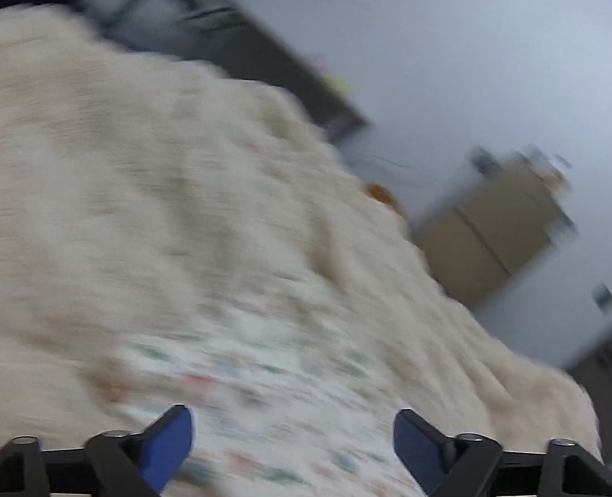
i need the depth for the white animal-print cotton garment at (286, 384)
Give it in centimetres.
30.0 centimetres
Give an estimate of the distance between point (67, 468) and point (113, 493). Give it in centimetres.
1.6 centimetres
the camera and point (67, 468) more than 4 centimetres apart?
Yes
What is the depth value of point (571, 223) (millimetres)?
1893 millimetres
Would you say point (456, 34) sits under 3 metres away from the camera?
Yes
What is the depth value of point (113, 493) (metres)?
0.063 metres
